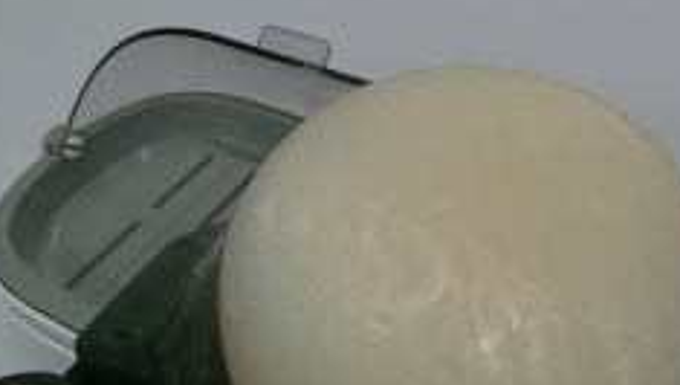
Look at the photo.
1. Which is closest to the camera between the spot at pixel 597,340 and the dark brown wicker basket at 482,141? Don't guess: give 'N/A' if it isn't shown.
N/A
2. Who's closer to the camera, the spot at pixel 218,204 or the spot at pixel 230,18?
the spot at pixel 218,204
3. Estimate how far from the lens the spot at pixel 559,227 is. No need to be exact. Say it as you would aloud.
six centimetres
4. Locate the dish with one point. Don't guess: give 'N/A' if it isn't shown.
120,212
